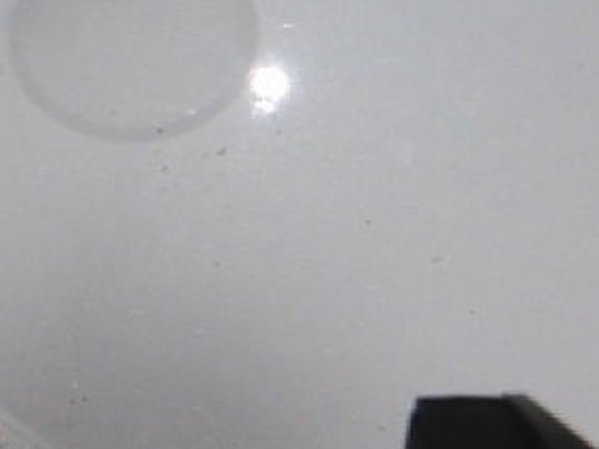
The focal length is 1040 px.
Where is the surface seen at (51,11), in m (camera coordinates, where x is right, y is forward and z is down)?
(-0.092, 0.379, -0.079)

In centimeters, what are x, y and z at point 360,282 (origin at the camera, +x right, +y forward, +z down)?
(2.0, 34.7, 1.9)

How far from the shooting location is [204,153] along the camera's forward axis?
0.36m

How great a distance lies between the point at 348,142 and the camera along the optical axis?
0.37 metres

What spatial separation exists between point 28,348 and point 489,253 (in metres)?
0.15

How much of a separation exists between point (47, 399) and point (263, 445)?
68mm

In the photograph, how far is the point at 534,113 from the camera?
0.38 m

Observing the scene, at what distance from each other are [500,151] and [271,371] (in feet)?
0.38

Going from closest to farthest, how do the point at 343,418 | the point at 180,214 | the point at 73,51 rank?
the point at 343,418 < the point at 180,214 < the point at 73,51

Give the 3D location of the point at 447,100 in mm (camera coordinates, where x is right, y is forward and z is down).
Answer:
(53, 382, -44)

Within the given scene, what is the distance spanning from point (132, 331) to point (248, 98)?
97 mm

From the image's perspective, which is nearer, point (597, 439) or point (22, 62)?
point (597, 439)

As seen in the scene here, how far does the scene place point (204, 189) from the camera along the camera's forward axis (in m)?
0.35

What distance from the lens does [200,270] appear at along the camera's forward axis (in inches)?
13.46

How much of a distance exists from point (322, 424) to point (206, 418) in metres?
0.04

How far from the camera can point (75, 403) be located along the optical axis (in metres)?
0.32

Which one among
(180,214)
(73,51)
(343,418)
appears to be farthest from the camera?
(73,51)

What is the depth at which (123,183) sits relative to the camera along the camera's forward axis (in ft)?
1.16

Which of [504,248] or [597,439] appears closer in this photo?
[597,439]

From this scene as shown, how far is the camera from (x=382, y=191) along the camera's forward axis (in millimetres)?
363

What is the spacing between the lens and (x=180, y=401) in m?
0.32

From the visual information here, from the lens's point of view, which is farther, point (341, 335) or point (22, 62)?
point (22, 62)
